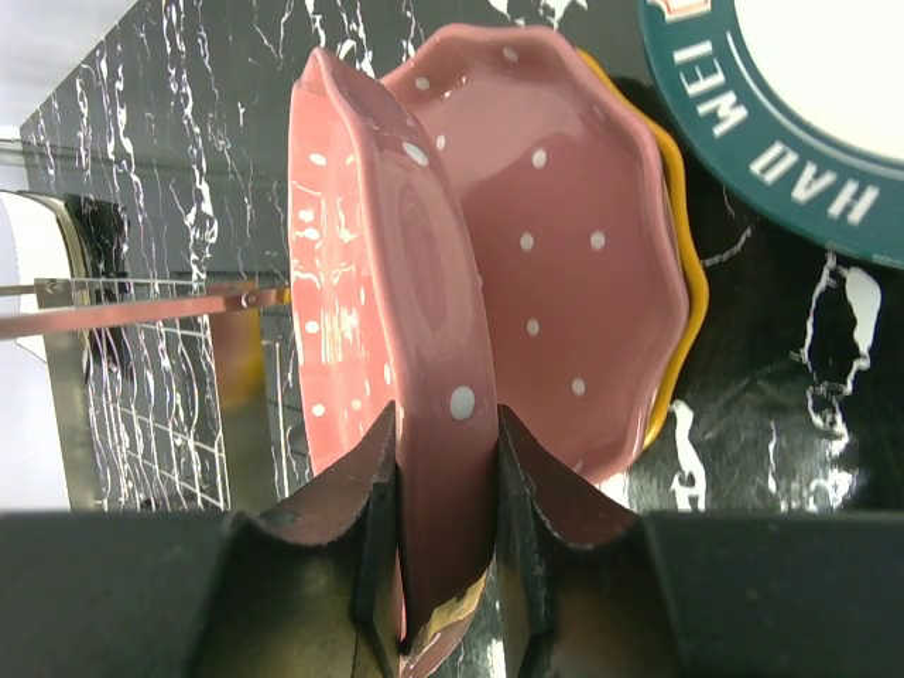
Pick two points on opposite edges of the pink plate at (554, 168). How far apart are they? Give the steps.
Physical size ≈ 15.1 cm
Edges: (489, 29), (641, 444)
Size in pixels = sqrt((641 - 489)^2 + (444 - 29)^2) = 442 px
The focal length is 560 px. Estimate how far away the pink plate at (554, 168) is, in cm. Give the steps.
Depth = focal length * physical size / size in pixels = 560 * 15.1 / 442 = 19.1 cm
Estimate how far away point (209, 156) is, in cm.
42.8
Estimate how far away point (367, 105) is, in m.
0.13
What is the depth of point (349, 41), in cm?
30.6
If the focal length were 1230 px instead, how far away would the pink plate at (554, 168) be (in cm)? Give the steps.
Depth = focal length * physical size / size in pixels = 1230 * 15.1 / 442 = 42.0 cm
